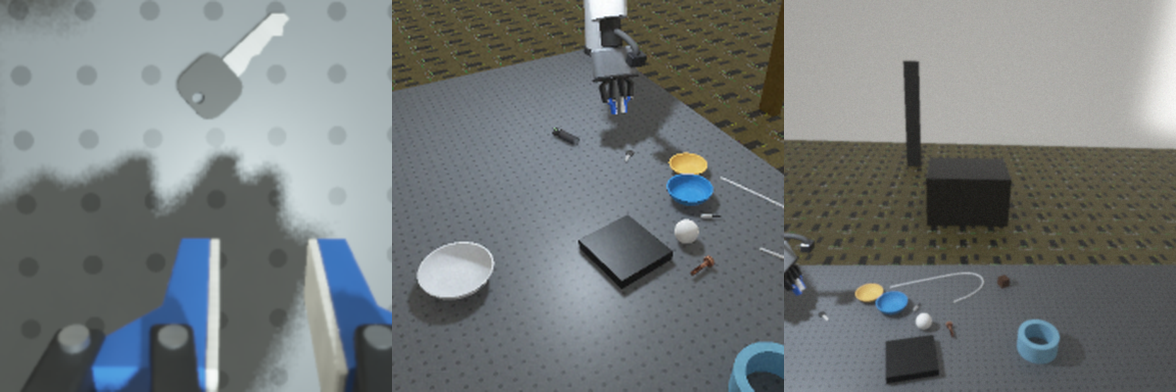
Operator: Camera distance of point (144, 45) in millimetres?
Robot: 198 mm
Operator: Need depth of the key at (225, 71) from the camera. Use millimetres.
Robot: 196 mm
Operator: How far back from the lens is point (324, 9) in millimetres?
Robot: 200 mm
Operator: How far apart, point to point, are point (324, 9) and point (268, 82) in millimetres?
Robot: 32 mm
